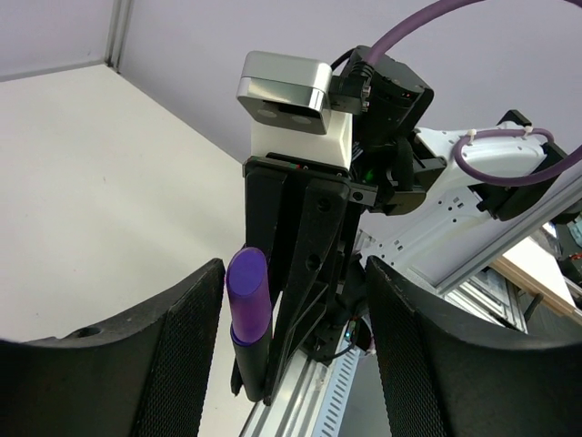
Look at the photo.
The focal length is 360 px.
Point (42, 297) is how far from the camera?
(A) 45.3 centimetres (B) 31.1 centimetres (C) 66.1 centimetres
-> A
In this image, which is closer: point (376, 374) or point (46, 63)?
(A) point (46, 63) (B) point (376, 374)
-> B
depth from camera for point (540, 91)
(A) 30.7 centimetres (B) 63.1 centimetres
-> B
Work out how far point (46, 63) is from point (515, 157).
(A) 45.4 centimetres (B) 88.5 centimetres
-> B
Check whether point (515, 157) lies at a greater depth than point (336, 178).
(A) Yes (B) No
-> A
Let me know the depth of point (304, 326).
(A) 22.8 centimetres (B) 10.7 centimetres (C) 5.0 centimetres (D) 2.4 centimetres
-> A
